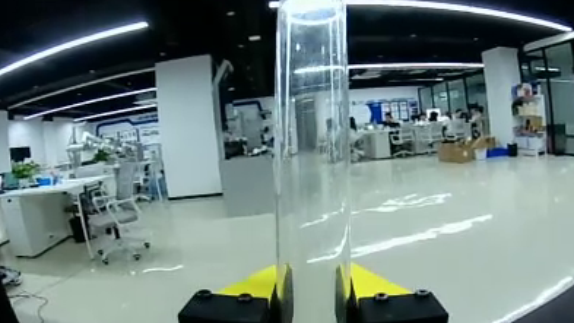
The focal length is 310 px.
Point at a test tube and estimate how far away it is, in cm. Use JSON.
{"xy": [310, 142], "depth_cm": 8.4}
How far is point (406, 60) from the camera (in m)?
5.253
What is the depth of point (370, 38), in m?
5.062
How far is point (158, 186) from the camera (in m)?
4.631
